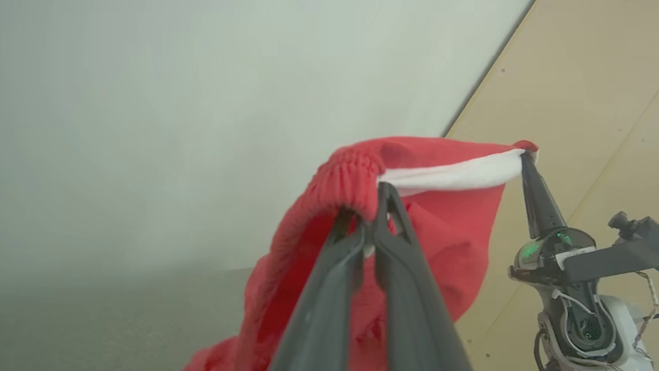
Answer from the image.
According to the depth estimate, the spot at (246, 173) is 76 cm from the camera.
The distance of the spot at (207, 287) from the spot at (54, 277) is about 33 cm.
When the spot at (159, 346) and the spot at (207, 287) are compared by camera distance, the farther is the spot at (207, 287).
